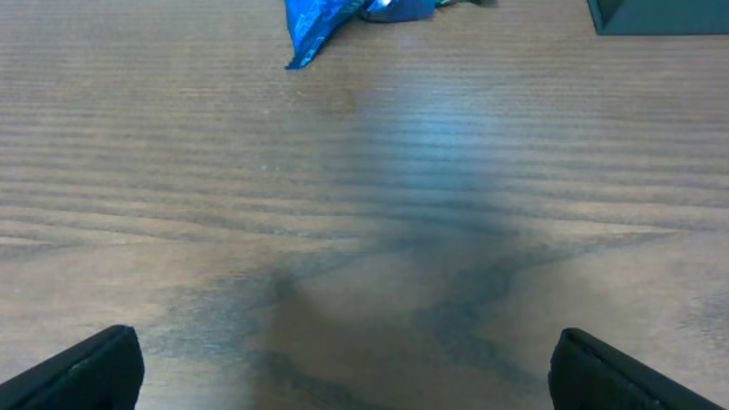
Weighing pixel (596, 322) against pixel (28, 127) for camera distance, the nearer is pixel (596, 322).
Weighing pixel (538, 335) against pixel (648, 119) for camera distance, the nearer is pixel (538, 335).
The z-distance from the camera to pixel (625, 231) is 0.189 metres.
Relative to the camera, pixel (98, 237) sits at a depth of 0.186 metres.
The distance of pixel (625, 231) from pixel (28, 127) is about 0.277 metres.
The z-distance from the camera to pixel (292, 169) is 0.199 metres.
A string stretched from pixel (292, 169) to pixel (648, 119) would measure 0.167 metres.
